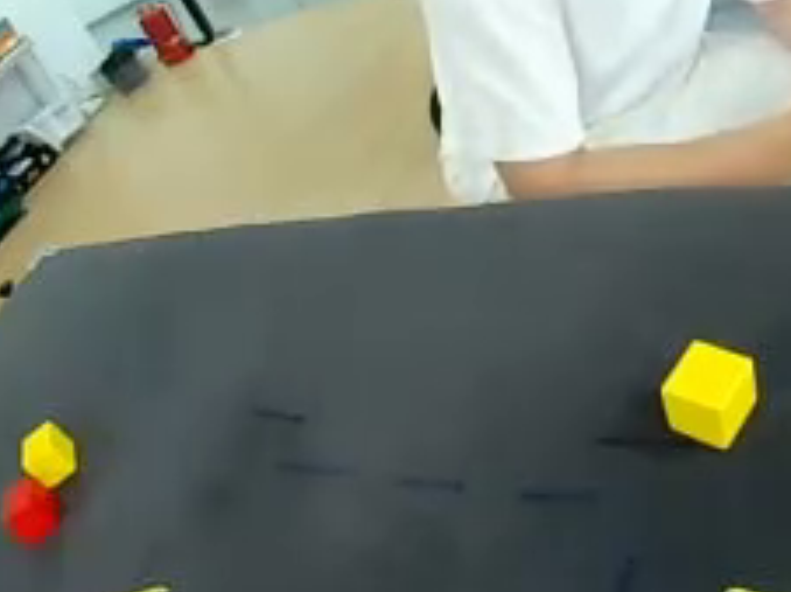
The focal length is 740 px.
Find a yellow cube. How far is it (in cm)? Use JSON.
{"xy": [712, 383], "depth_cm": 29.9}
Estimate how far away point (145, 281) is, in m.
0.624
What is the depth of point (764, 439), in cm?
30.2
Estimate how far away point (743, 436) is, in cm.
30.7
